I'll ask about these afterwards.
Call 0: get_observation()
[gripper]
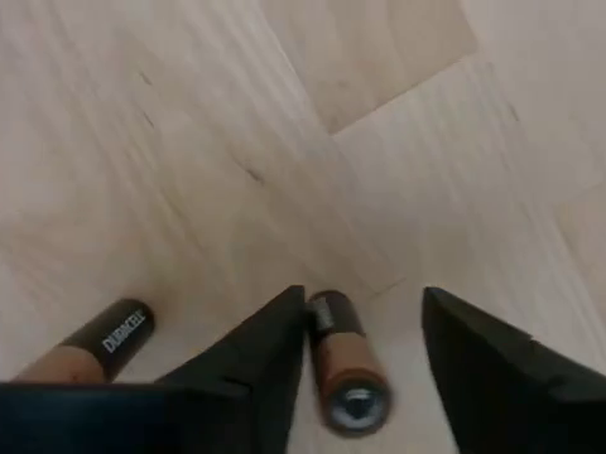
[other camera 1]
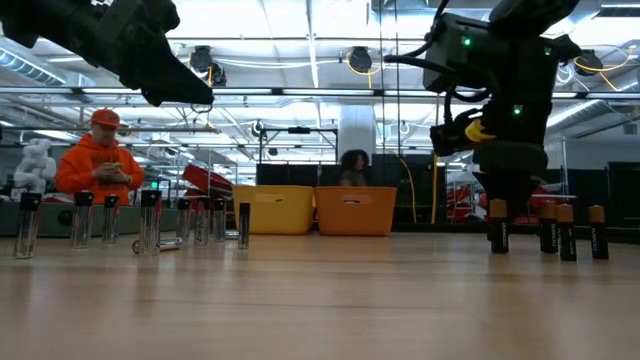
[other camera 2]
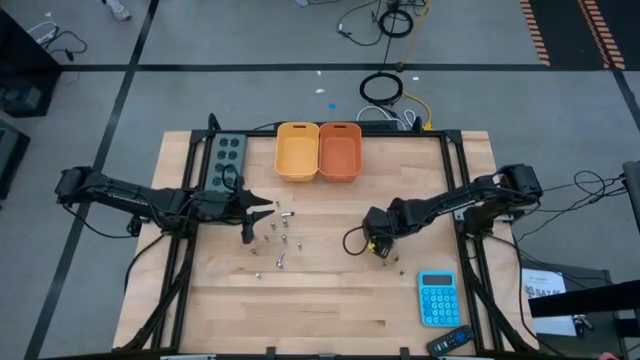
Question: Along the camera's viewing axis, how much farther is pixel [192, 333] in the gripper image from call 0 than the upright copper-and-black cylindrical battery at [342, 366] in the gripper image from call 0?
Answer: Approximately 3.8 centimeters

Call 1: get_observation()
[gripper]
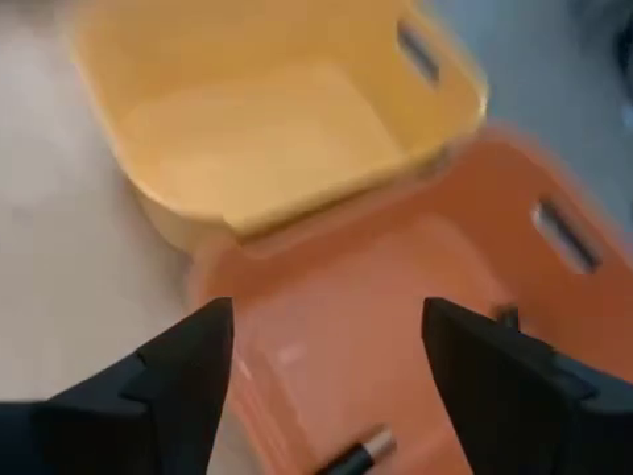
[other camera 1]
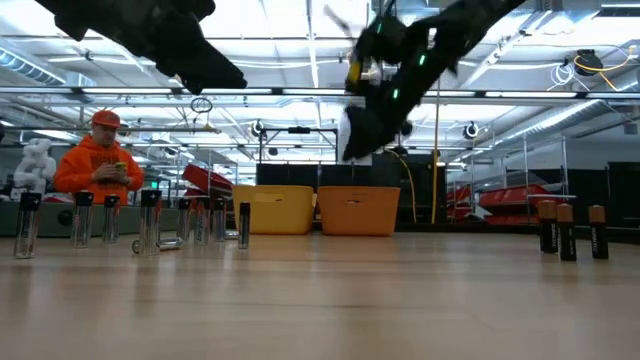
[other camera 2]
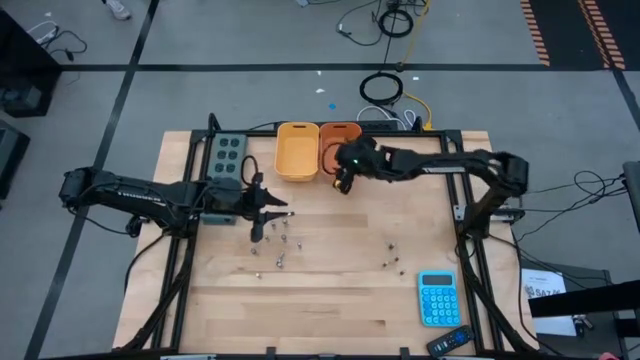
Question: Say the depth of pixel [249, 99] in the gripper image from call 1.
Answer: Approximately 29.8 centimeters

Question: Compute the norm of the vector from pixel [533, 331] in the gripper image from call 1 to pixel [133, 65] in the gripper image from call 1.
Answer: Approximately 28.4 centimeters

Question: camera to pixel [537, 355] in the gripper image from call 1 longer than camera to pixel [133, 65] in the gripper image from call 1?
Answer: No

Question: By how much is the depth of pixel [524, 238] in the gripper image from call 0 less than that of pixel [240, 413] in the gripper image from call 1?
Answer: 9.1 centimeters

